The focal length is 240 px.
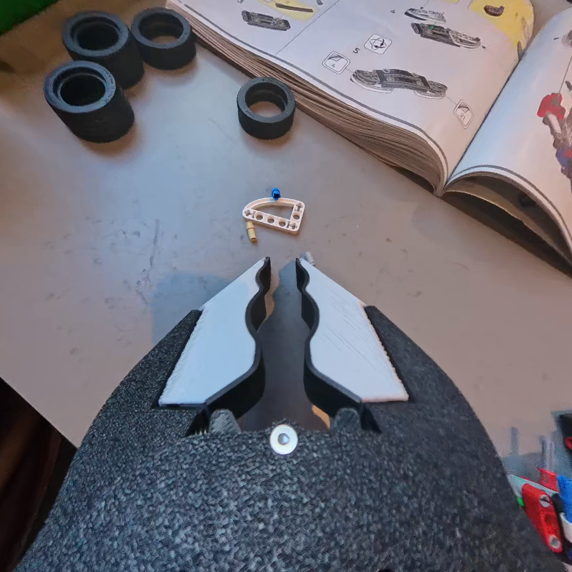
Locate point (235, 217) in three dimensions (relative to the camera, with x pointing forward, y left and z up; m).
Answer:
(0.164, 0.035, 0.047)

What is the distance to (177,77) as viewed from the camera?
186 millimetres

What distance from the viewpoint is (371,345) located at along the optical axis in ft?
0.261

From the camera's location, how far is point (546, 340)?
0.164 metres

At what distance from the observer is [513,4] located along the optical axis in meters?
0.197

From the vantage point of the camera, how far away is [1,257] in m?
0.144

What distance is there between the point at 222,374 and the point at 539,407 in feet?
0.671

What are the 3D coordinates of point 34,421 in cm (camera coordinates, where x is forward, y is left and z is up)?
(16.8, 17.6, -9.5)

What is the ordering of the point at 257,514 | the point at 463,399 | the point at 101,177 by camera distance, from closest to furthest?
the point at 257,514
the point at 463,399
the point at 101,177

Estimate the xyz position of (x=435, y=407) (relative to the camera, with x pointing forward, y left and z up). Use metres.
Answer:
(0.062, -0.039, -0.031)

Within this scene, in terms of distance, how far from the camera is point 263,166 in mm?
176

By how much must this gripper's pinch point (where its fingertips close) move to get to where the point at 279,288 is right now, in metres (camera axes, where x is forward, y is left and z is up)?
(0.003, 0.004, -0.015)

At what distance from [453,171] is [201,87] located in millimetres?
200

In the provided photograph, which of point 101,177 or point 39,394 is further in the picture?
point 101,177

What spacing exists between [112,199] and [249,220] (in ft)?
0.297

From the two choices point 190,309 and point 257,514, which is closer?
point 257,514

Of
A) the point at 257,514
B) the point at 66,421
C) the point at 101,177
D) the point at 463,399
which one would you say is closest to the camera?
the point at 257,514

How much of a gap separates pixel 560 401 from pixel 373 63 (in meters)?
0.263

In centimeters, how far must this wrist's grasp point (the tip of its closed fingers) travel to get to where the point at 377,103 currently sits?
13.0

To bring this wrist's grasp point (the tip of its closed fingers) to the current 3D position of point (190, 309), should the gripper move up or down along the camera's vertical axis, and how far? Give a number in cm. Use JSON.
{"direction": "down", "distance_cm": 2.8}

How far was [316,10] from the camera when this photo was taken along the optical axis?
0.644 ft

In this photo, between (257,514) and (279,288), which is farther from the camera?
(279,288)

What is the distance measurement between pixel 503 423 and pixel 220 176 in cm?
24.5

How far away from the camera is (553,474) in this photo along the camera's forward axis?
12.6 centimetres

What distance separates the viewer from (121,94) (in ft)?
0.519

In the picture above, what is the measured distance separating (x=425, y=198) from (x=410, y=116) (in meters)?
0.056

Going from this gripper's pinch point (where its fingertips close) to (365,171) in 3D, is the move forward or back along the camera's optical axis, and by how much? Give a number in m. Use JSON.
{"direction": "forward", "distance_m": 0.030}
